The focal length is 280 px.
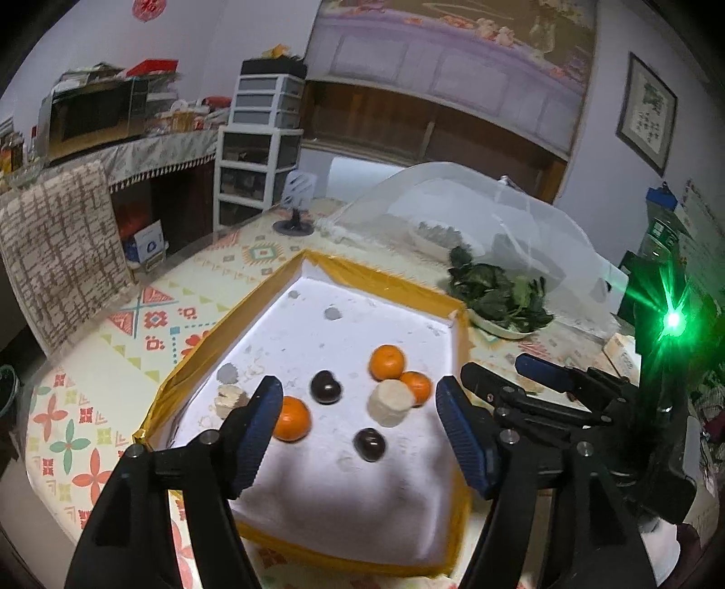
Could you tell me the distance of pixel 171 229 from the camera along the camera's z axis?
4.740ft

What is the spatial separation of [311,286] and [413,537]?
31.8cm

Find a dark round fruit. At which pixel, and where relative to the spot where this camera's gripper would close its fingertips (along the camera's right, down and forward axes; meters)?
[370,444], offset (0.008, 0.070, 0.063)

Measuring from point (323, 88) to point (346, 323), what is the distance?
1.681 metres

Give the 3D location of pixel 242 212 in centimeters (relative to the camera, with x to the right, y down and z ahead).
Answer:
(-68.0, -54.4, 143.8)

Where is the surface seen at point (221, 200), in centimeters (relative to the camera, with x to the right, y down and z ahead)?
(-81.1, -62.8, 140.2)

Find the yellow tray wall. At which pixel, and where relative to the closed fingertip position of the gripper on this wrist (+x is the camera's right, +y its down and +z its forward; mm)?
[190, 376], offset (-142, 24, 67)

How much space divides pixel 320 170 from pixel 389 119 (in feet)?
1.682

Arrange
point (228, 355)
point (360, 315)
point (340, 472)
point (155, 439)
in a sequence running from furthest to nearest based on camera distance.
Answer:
1. point (360, 315)
2. point (228, 355)
3. point (340, 472)
4. point (155, 439)

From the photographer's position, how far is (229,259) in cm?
39.3

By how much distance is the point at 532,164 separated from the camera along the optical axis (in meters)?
1.225

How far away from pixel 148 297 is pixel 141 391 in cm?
14.8

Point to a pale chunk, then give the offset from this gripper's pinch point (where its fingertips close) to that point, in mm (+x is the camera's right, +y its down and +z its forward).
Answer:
(391, 409), offset (26, 49, 85)

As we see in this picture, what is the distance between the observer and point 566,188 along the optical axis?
113.4 centimetres

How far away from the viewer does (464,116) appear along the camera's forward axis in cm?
119.2

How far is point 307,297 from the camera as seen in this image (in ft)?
1.163

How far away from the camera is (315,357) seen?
0.916 ft

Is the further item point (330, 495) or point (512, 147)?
point (512, 147)

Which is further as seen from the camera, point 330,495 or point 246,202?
point 246,202

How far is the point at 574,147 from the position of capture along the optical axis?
3.229ft
